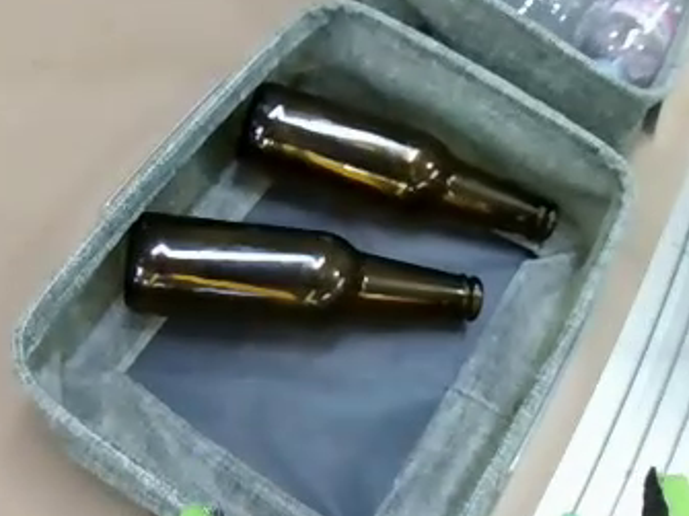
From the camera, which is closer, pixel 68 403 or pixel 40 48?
pixel 68 403

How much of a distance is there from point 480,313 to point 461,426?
0.233 ft

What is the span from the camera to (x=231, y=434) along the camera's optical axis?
37.9 cm

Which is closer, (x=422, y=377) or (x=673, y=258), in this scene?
(x=422, y=377)

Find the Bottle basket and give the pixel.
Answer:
(87,408)

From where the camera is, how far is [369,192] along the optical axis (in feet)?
1.405

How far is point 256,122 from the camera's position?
1.352 ft

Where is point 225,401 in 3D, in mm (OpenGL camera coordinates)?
(-63, -76, -387)

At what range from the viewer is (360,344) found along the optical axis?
1.359ft

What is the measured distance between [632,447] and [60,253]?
46.4 centimetres

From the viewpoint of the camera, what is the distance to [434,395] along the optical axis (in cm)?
40.8

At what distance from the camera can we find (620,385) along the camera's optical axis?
1.962 feet

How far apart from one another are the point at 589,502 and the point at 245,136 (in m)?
0.386

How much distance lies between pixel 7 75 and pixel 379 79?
25.7cm

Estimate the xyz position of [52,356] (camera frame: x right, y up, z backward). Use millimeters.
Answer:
(-147, -49, -354)

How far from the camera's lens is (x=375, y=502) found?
0.377 meters

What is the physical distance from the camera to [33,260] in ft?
1.369
